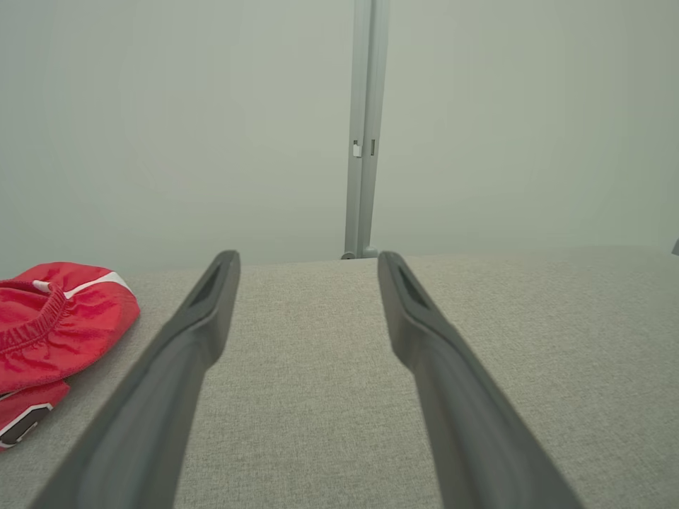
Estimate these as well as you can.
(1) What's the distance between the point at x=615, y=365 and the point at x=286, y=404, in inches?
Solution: 11.7 in
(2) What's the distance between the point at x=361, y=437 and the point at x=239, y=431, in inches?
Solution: 3.5 in
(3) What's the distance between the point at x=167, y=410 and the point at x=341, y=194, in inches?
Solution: 29.4 in
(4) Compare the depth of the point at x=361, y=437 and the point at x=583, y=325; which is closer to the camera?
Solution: The point at x=361, y=437
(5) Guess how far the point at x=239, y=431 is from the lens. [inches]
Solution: 9.7 in
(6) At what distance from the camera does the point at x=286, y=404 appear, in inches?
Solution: 10.6 in
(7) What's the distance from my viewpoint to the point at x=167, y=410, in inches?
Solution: 2.4 in
